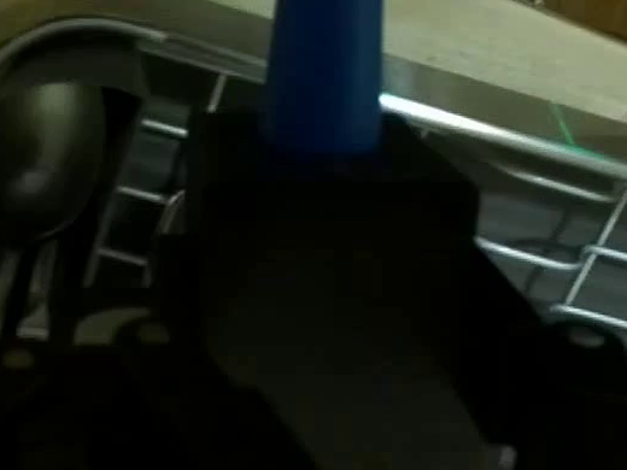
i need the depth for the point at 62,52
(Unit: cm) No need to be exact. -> The point at 62,52 sits about 26 centimetres away.
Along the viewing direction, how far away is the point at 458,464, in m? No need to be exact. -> Somewhere near 0.16 metres.
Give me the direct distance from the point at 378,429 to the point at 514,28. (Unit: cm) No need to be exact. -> About 29 centimetres, straight-line.
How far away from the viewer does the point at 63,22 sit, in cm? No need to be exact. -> Looks like 26 centimetres.
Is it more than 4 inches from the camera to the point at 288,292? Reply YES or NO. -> YES.
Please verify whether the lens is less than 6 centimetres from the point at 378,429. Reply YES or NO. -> NO.
